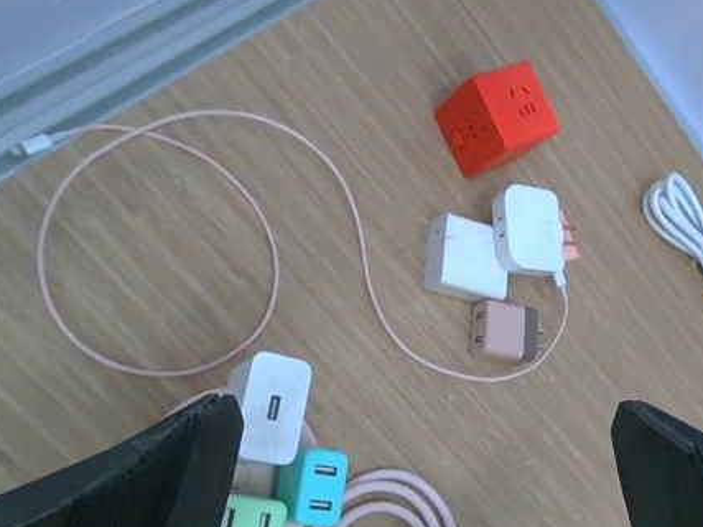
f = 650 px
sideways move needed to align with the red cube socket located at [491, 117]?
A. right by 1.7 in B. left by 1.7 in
A
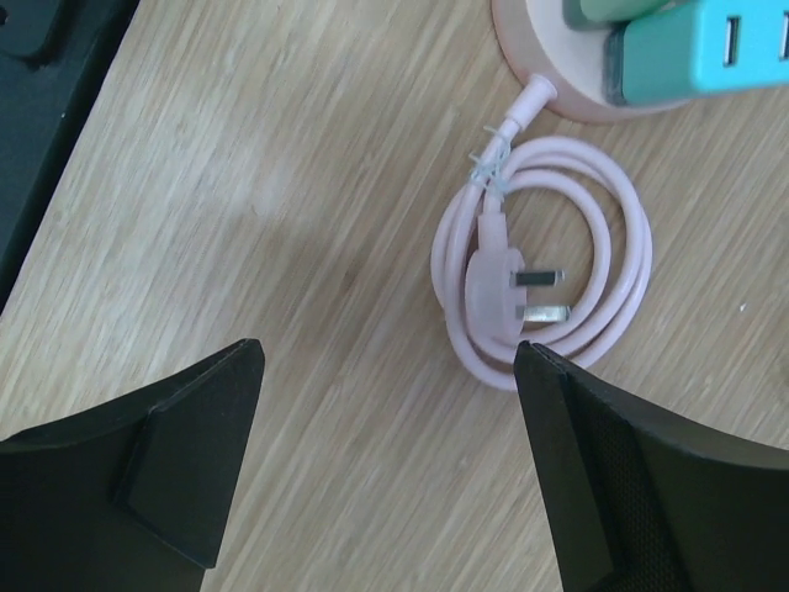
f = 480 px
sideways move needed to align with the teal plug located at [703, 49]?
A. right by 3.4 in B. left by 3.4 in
A
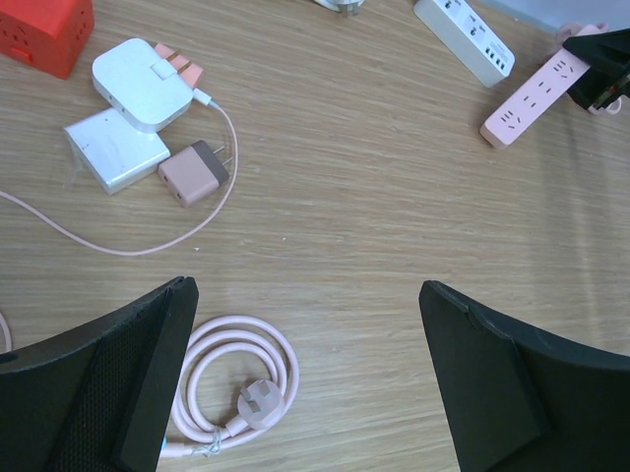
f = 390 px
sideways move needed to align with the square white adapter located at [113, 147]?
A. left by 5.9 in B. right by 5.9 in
A
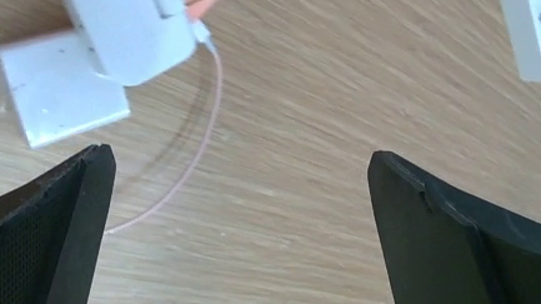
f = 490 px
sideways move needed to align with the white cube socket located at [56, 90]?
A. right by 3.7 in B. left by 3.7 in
B
